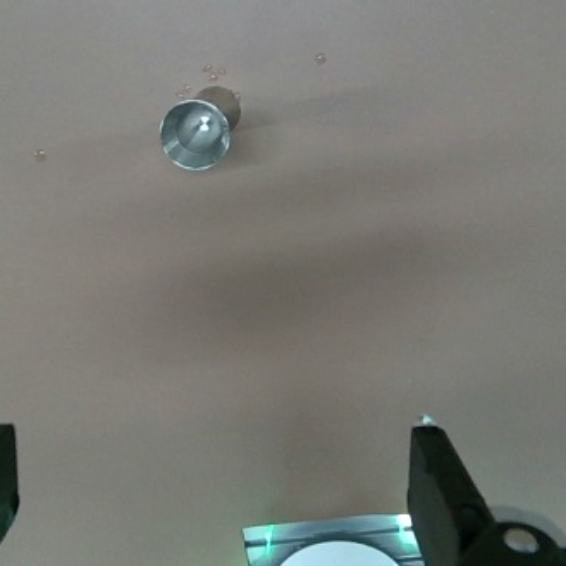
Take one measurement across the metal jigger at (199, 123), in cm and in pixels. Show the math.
Physical size: about 4.4 cm
Endpoints: (179, 103), (225, 149)
Size in the image = sqrt((225 - 179)^2 + (149 - 103)^2) = 65 px
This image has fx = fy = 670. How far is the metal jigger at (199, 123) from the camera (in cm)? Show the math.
Depth = focal length * physical size / size in the image = 670 * 4.4 / 65 = 45.4 cm
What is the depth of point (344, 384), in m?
0.618
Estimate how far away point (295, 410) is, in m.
0.628
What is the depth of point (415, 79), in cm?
54.3
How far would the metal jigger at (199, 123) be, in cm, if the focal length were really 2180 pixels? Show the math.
Depth = focal length * physical size / size in the image = 2180 * 4.4 / 65 = 147.6 cm
